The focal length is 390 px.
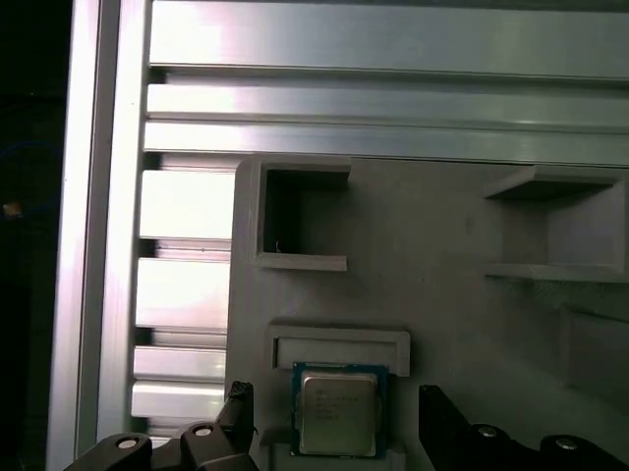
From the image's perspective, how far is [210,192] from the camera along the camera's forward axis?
0.176 metres

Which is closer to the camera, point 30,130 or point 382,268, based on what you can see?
point 382,268

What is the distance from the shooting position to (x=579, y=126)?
0.572ft

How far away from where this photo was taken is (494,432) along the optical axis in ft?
0.336

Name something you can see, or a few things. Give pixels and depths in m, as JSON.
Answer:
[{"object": "cpu", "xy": [336, 411], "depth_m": 0.151}]

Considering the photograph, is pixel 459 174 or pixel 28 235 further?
pixel 28 235

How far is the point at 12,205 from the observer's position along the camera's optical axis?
1.048 m

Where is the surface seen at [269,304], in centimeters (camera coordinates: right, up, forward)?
(-1.9, -2.8, 16.6)

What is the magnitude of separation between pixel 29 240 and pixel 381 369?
1.198 metres

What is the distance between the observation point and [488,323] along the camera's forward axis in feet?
0.539

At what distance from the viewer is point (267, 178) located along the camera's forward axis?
0.133m

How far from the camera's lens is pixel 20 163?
3.449ft

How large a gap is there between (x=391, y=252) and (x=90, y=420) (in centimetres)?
15.5

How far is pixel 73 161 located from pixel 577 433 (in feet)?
0.825

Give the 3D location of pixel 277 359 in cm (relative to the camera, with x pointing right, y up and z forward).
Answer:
(-1.5, -4.8, 15.6)

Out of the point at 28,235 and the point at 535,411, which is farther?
the point at 28,235

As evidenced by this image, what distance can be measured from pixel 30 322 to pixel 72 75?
43.86 inches

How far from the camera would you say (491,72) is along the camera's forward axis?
175 mm
